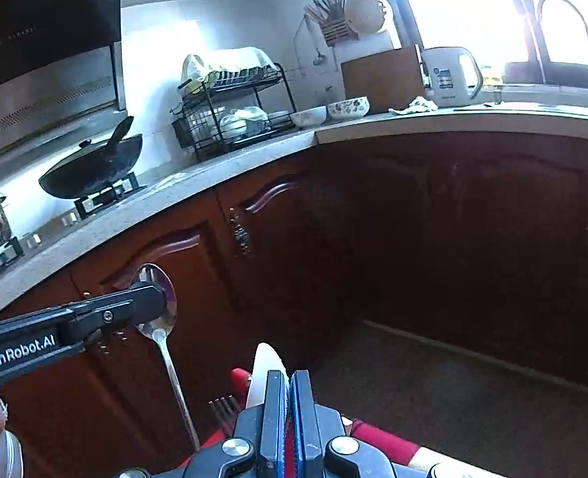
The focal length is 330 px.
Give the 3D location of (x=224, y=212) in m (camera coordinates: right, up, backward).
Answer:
(-0.173, 0.068, -0.823)

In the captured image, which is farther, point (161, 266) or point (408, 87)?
point (408, 87)

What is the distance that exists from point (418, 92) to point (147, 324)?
132.8 centimetres

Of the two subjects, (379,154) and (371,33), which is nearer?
(379,154)

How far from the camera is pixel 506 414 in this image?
709 mm

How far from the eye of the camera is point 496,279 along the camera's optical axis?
782 mm

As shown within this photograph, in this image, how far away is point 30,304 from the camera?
50.1 cm

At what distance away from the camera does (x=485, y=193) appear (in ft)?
2.358

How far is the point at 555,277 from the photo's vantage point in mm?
641

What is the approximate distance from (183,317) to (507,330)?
907mm

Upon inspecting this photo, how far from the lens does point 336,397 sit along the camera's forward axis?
3.197 feet

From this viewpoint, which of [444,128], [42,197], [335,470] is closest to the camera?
[335,470]

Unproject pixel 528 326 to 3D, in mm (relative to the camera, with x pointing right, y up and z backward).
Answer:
(671, -214, -746)

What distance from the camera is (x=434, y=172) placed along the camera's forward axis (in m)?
0.798

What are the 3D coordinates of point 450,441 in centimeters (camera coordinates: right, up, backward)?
(44.2, -52.8, -70.7)

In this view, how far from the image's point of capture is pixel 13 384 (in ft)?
1.512

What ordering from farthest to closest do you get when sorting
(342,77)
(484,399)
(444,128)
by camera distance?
(342,77), (484,399), (444,128)

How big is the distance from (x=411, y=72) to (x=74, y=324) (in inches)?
55.19

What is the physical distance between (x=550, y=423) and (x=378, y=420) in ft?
1.779

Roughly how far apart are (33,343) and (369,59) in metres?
1.527

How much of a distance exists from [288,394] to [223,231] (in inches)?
29.20

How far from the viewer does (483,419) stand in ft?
2.399

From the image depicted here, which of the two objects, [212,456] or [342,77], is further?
[342,77]
